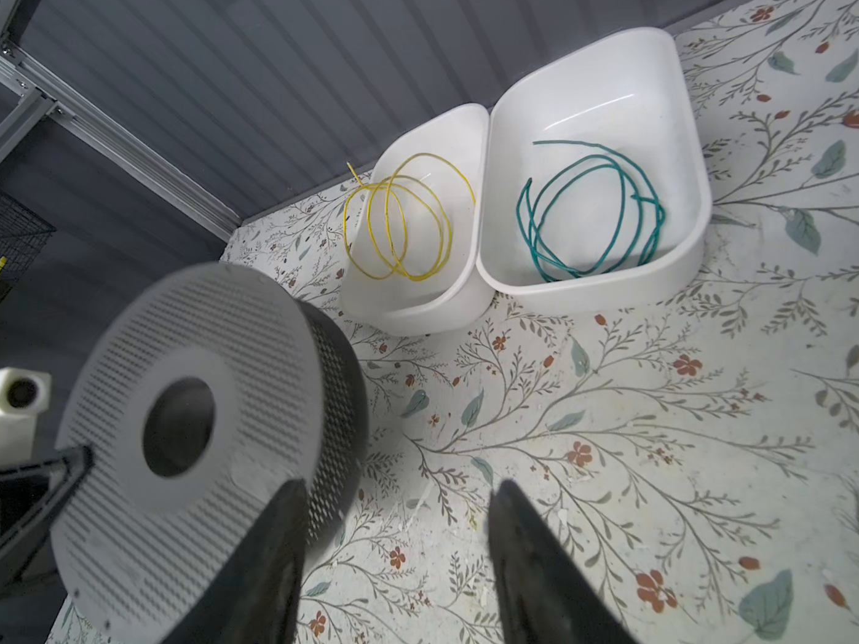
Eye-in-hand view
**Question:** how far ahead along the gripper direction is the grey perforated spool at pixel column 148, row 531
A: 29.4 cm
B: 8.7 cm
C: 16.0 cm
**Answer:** B

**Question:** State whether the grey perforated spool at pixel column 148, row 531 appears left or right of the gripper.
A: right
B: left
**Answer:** B

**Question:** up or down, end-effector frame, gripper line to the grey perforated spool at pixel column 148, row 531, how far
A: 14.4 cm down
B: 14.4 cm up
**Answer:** A

